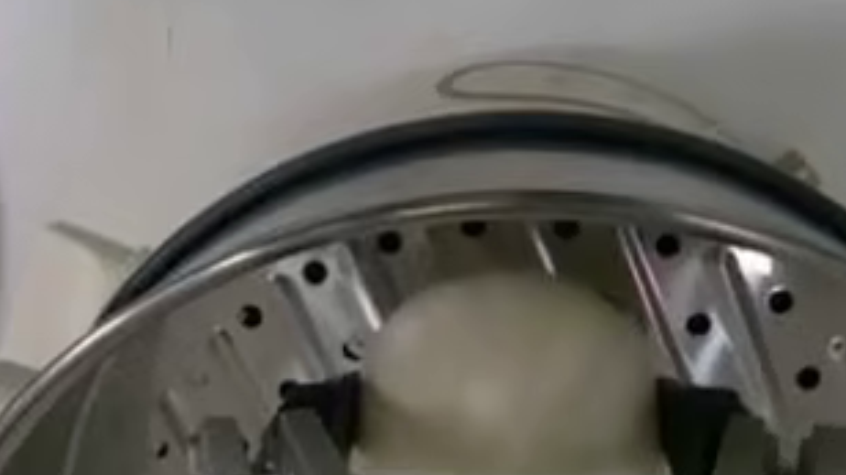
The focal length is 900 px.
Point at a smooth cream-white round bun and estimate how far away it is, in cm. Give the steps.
Location: (512, 366)
Edge pixels: (363, 378), (652, 378)
Size in the image = 652 - 363 = 289 px
Real size ≈ 7.2 cm
Depth = focal length * real size / size in the image = 900 * 7.2 / 289 = 22.4 cm
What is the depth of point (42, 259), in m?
0.262
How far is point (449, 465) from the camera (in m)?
0.210
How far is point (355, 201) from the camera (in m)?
0.204
